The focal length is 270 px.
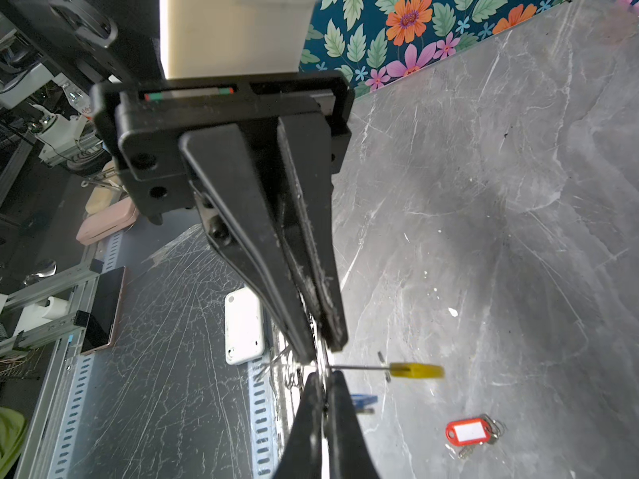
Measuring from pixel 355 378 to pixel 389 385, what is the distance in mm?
45

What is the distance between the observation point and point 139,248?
63.9 centimetres

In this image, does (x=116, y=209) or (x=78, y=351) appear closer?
(x=78, y=351)

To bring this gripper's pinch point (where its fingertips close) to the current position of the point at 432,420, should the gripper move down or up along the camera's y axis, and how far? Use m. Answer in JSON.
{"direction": "down", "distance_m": 0.158}

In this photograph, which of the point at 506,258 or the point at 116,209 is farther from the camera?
the point at 116,209

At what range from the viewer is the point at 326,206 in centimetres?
9.8

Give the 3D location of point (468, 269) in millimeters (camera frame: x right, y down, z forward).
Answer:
(217, 41, 388)

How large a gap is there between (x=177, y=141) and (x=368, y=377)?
0.370 meters

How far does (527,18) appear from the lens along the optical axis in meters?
0.620

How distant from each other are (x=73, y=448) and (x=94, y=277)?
1.031 ft

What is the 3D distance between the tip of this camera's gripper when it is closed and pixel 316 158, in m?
0.076

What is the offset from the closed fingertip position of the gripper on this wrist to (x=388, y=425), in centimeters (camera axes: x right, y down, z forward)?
(8.6, 17.1, 24.8)

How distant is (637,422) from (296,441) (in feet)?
1.351

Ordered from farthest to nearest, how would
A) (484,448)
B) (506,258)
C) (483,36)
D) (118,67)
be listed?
(483,36) → (506,258) → (484,448) → (118,67)

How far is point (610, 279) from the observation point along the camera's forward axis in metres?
0.328

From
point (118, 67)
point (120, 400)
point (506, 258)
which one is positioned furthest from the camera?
point (120, 400)

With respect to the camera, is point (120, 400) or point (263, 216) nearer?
point (263, 216)

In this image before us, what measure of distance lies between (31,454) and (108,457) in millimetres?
182

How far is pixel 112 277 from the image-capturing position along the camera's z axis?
614 mm

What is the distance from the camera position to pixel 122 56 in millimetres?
157

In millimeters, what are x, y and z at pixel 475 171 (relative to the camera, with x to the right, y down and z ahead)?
(265, -108, 449)

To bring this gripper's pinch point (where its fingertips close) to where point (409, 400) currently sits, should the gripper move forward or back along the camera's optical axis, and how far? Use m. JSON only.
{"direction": "forward", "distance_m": 0.251}

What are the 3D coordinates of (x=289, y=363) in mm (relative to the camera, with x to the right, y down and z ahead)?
(-44, 175, 412)

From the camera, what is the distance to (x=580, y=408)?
291 millimetres

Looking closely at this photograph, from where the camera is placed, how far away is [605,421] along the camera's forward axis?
281 millimetres

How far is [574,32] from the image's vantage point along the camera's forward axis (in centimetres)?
50.9

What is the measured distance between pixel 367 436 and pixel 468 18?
0.805 metres
